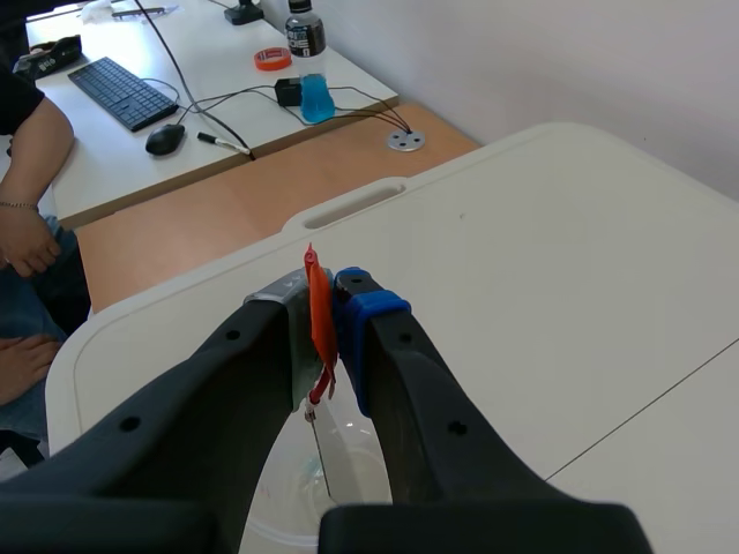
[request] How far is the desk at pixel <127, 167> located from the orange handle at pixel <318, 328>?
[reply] Approximately 895 mm
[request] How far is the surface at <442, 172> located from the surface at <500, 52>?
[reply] Approximately 397 mm
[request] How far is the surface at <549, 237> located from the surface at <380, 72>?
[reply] Approximately 803 mm
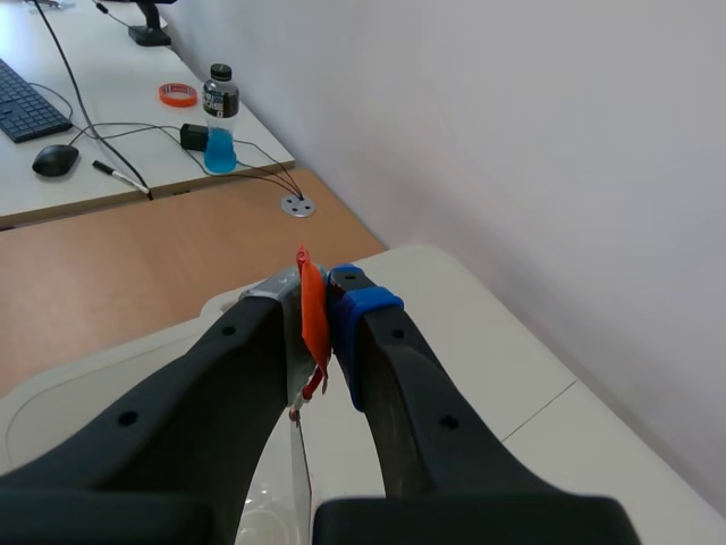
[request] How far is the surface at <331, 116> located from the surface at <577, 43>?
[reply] Approximately 534 mm
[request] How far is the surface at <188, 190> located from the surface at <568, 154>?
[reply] Approximately 733 mm
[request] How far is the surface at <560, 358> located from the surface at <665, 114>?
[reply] Approximately 381 mm
